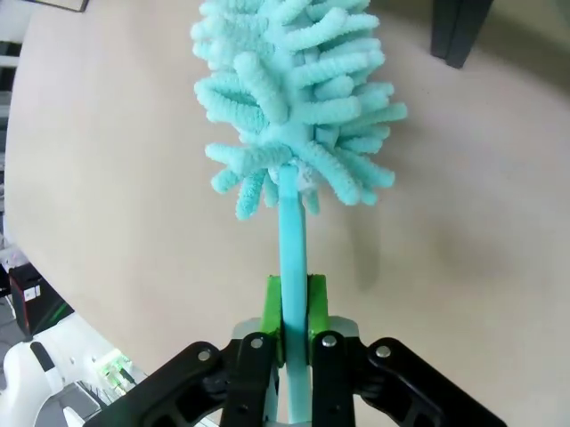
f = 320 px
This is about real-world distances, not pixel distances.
straight-line distance pixel <403, 143> to pixel <184, 253>: 20.0 centimetres
viewer distance to pixel <134, 73>: 26.3 centimetres
pixel <113, 302> z-depth: 33.6 centimetres
pixel <249, 306> camera distance: 25.9 centimetres
